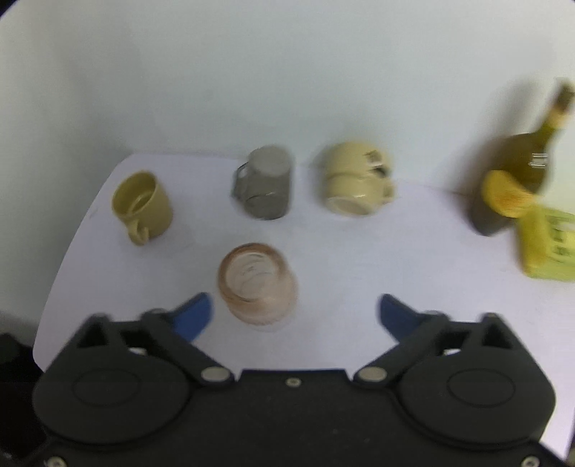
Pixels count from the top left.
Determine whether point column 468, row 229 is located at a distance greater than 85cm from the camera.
No.
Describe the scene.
Several mugs and a cup-like container stand on a white table against a pale wall, with a dark bottle and a yellow-green item at the right. The black fingers of a gripper reach in from the bottom of the view.
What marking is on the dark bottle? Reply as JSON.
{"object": "dark bottle", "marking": "yellow label"}
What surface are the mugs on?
A white table
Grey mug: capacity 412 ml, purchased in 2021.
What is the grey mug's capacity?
412 ml
